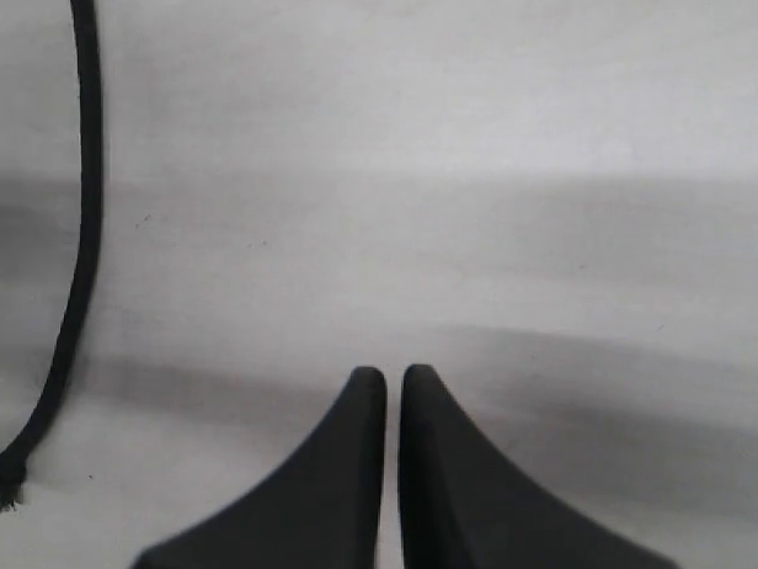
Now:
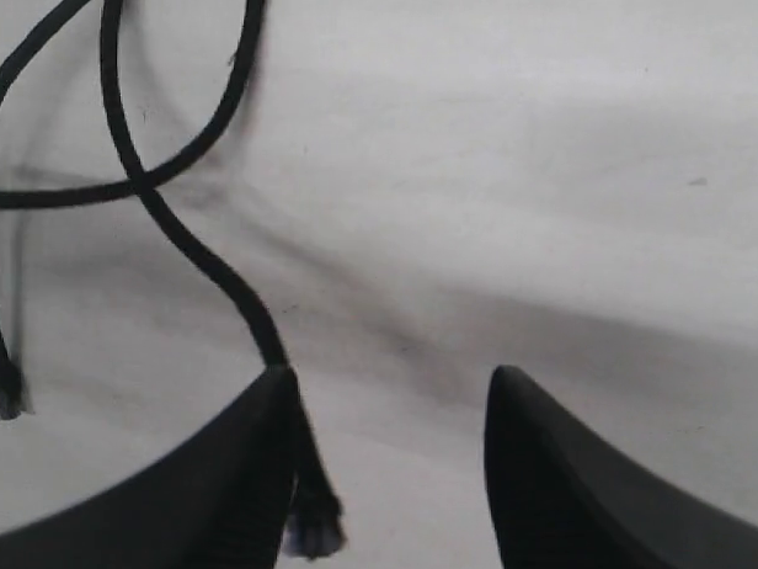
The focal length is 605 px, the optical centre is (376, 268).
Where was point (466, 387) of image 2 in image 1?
[339, 269]
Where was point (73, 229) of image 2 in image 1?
out of view
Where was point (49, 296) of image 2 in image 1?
out of view
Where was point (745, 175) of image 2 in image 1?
out of view
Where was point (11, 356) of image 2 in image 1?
out of view
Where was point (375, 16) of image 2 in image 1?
out of view
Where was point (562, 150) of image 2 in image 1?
out of view
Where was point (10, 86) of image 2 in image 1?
out of view
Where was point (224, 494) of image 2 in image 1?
on the gripper
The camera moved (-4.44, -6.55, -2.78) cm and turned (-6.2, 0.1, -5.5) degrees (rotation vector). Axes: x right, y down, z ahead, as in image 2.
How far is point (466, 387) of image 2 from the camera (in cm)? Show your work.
Match in image 1: (339, 269)
Lens distortion: small
Without the rotation = (339, 269) rotated by (6.2, -0.1, 5.5) degrees = (341, 200)
Shift in y = 200 - 387 = -187 px
Pixels from centre = 200 - 268 = -68 px
Depth = (focal length × move down - pixels from centre × move ahead) / shift = (605 × (-6.55) - (-68) × (-2.78)) / (-187) = (-3962.75 - 189.04) / (-187) = -4151.79 / (-187) = 22.2 cm
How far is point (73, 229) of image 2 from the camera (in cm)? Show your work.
Match in image 1: out of view, so can't triangulate
Depth by eye ≈ 27.4 cm
